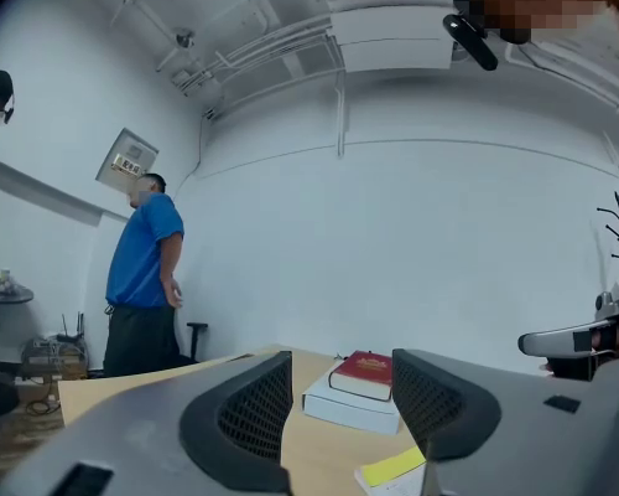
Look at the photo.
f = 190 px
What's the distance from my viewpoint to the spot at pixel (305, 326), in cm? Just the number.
98.8
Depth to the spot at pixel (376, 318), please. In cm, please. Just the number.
84.6
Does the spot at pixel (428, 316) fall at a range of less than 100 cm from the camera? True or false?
True
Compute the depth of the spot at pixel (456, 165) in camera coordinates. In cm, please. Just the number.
87.4
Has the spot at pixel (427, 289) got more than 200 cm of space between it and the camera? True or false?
False
